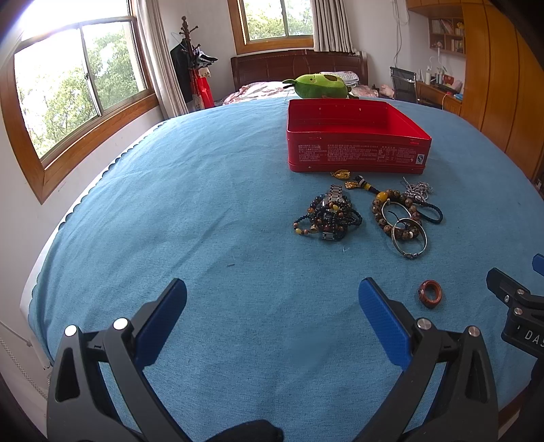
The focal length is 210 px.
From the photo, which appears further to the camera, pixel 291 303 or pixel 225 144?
pixel 225 144

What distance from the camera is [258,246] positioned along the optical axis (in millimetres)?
231

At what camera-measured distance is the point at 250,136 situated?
447mm

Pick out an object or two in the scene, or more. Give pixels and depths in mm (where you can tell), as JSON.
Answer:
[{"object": "blue worktop", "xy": [204, 204], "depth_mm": 294}, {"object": "reddish ring", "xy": [430, 294]}, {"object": "red tin", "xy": [356, 142], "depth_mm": 267}]

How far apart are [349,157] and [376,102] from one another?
0.231 meters

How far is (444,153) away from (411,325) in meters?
0.472

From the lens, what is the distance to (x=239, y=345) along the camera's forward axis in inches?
6.17

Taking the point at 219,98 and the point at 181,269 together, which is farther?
the point at 219,98

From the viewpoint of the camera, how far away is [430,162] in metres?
0.313

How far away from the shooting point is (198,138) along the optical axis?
19.65 inches

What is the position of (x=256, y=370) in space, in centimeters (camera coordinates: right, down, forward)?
(-1.4, 11.9, 13.9)

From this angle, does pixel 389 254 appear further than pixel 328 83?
No

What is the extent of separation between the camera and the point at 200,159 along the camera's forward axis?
40.4cm

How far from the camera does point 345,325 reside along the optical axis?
6.24 inches

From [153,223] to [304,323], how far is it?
0.838 feet

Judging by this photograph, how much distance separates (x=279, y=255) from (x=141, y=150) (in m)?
0.596

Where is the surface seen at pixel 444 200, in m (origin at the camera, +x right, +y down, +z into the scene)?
(0.266, -0.037, 0.243)

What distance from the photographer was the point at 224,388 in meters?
0.129
